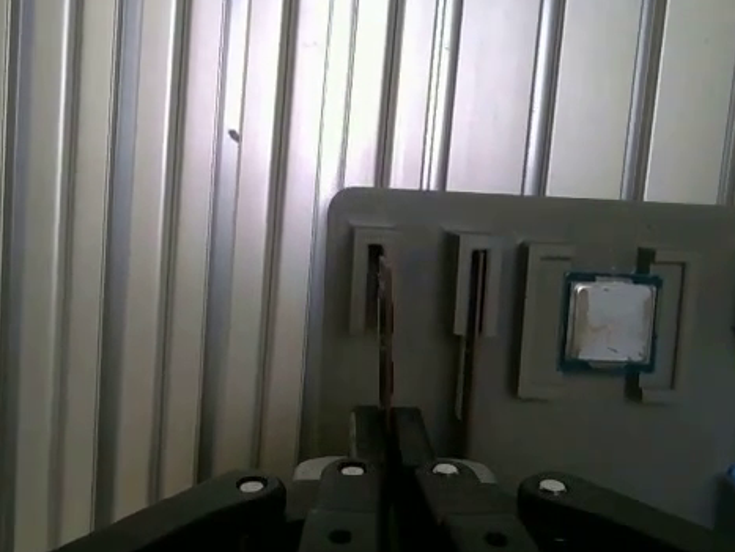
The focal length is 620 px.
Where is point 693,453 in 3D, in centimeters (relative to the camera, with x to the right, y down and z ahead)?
(12.9, 7.0, 25.3)

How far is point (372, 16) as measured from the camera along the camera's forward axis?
23.1 centimetres

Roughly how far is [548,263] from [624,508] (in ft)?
0.430

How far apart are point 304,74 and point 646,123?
0.134 m

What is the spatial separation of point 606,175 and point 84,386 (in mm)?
220

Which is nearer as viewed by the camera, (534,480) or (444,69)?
(534,480)

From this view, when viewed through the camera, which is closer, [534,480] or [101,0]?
[534,480]

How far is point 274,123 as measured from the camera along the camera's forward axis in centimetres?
23.3

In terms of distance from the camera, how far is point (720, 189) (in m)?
0.250

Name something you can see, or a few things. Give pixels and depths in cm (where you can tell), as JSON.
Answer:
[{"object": "grey tray", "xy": [540, 227], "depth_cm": 23.7}, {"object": "ram", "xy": [380, 326]}]

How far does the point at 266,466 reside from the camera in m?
0.248

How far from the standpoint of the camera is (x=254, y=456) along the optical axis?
24.7 centimetres

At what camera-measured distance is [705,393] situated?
25.0cm

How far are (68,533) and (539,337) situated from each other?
20.1 centimetres

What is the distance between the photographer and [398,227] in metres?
0.231

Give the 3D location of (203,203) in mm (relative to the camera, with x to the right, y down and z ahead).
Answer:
(-63, -28, 235)

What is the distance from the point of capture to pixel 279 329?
0.242 meters

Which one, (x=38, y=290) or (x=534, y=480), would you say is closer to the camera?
(x=534, y=480)
